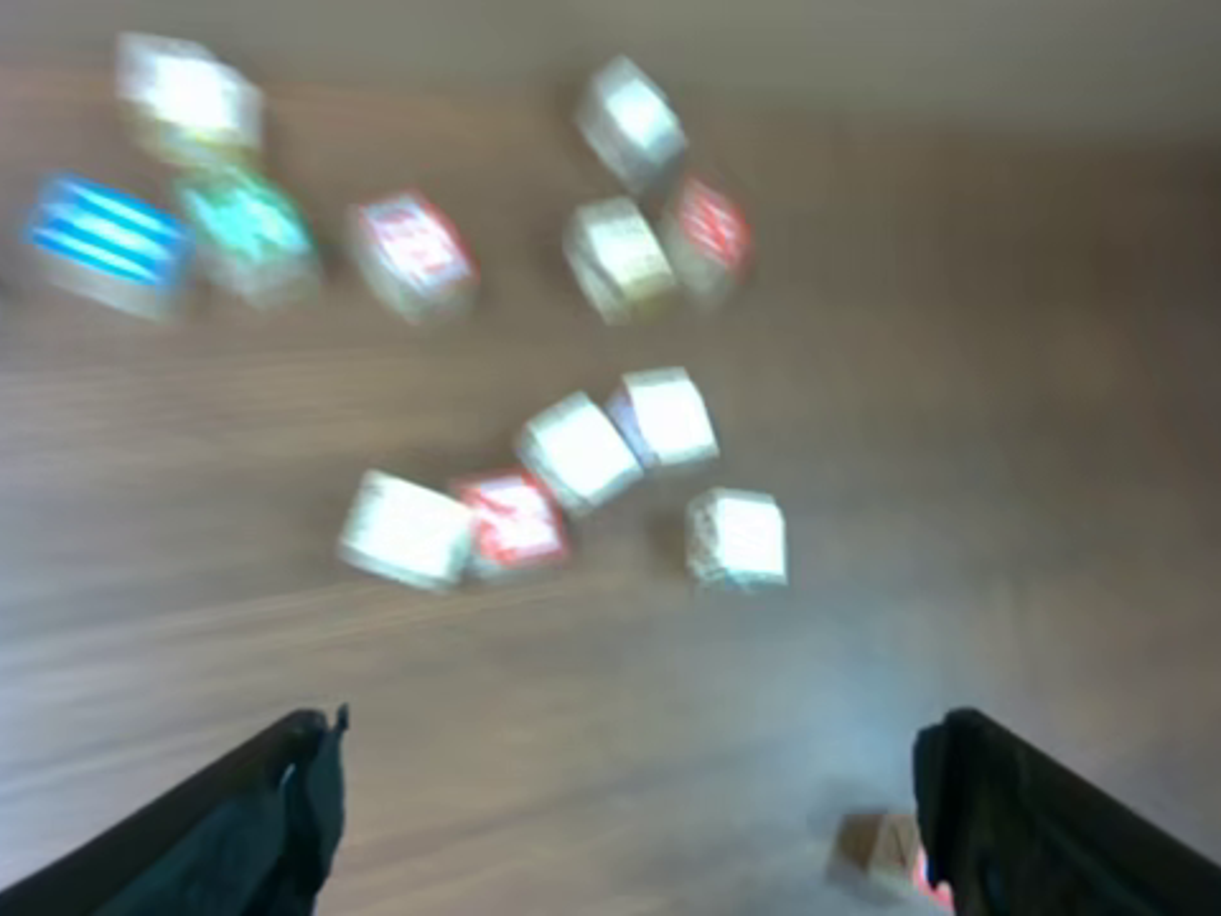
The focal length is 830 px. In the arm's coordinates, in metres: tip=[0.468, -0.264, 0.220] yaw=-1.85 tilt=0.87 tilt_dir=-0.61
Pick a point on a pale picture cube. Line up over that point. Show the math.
Pale picture cube: pixel (408, 530)
Where the gripper would land: (412, 758)
Gap right in the picture ~ -0.013 m
Gap up in the picture ~ 0.077 m
Picture right, in the arm's axes = (cos(yaw), sin(yaw)) = (cos(-1.85), sin(-1.85)) = (-0.276, -0.961)
Picture up, in the arm's axes = (-sin(yaw), cos(yaw)) = (0.961, -0.276)
Move = gap right * picture right + gap up * picture up = -0.013 * (-0.276, -0.961) + 0.077 * (0.961, -0.276) = (0.078, -0.009) m
Target = tip + move = (0.468, -0.264) + (0.078, -0.009) = (0.546, -0.273) m
Distance to move = sqrt(0.078**2 + (-0.009)**2) = 0.079 m
Already lined up (within 0.02 m)? 0.079 >= 0.02, so no
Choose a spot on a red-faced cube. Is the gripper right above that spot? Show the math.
Red-faced cube: pixel (522, 543)
Where the gripper would land: (412, 758)
Gap right in the picture ~ 0.031 m
Gap up in the picture ~ 0.077 m
Picture right, in the arm's axes = (cos(yaw), sin(yaw)) = (cos(-1.85), sin(-1.85)) = (-0.276, -0.961)
Picture up, in the arm's axes = (-sin(yaw), cos(yaw)) = (0.961, -0.276)
Move = gap right * picture right + gap up * picture up = 0.031 * (-0.276, -0.961) + 0.077 * (0.961, -0.276) = (0.065, -0.051) m
Target = tip + move = (0.468, -0.264) + (0.065, -0.051) = (0.533, -0.315) m
Distance to move = sqrt(0.065**2 + (-0.051)**2) = 0.083 m
Lined up (within 0.02 m)? 0.083 >= 0.02, so no
